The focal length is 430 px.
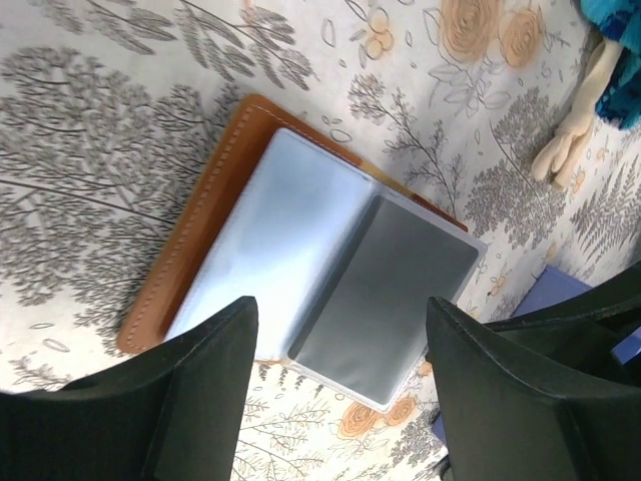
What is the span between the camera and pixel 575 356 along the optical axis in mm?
190

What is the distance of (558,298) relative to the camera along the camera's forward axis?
1.049 feet

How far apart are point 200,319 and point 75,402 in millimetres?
118

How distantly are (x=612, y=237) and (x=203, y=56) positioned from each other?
15.94 inches

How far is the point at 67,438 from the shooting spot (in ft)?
0.172

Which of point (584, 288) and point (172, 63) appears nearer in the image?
point (172, 63)

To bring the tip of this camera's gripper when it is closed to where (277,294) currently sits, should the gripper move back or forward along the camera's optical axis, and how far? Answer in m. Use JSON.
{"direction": "forward", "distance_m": 0.033}

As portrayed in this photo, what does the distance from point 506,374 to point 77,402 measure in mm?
67

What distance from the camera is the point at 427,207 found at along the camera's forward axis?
21.7 cm

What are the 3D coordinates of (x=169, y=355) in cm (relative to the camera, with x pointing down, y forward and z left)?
(2.4, 9.3, 3.2)

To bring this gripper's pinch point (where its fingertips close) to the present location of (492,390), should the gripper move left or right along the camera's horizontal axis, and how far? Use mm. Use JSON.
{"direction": "right", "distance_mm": 25}

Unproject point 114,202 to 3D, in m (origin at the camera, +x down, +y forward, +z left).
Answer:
(-0.012, 0.142, 0.066)

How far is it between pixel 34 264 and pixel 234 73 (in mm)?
87

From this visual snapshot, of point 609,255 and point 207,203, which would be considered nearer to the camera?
point 207,203

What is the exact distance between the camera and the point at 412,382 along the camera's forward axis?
29.8 centimetres

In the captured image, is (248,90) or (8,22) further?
(248,90)

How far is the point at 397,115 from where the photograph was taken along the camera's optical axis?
18.7 cm

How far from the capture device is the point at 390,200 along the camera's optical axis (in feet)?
0.595

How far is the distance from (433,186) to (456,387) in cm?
13.2

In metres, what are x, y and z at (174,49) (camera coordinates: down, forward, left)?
(-0.057, 0.132, 0.043)

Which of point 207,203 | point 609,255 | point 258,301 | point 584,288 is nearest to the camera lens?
point 207,203

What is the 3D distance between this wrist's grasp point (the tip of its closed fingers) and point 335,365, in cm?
6.2

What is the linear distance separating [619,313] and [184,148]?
0.192 meters

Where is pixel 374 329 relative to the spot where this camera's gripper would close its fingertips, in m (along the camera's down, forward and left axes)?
(0.020, 0.046, -0.017)

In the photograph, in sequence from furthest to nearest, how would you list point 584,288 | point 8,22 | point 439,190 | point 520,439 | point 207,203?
point 584,288
point 439,190
point 207,203
point 8,22
point 520,439

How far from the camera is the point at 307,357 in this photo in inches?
7.80

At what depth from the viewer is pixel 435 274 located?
0.192 m
